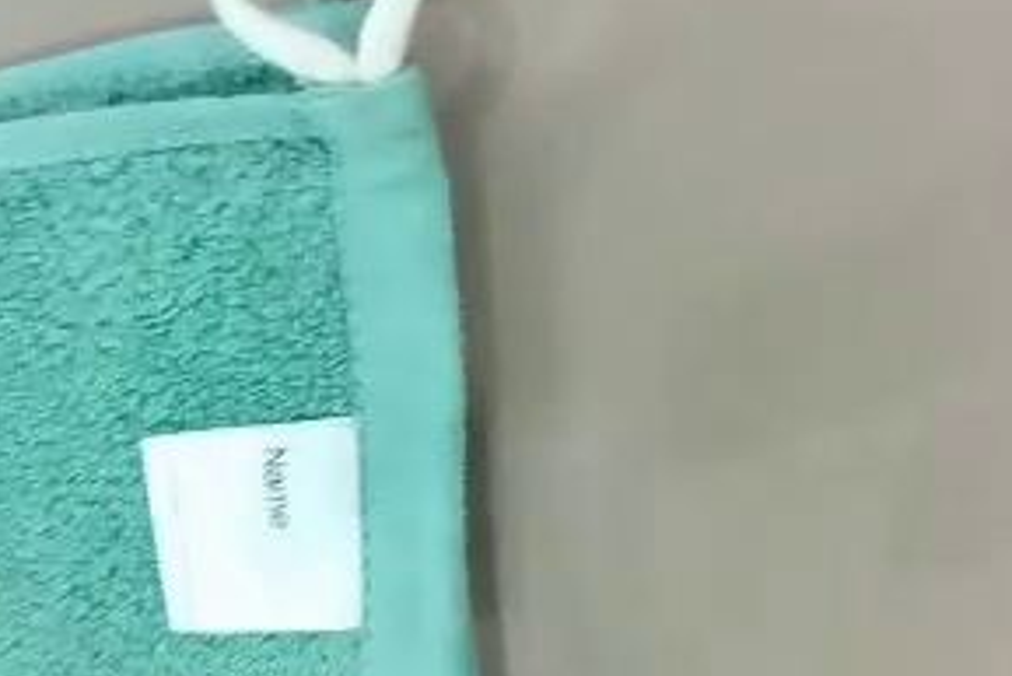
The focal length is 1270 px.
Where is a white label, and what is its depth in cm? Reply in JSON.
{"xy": [253, 506], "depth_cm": 19.2}
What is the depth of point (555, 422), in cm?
18.0
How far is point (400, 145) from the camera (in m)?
0.17
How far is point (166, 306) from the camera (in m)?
0.19
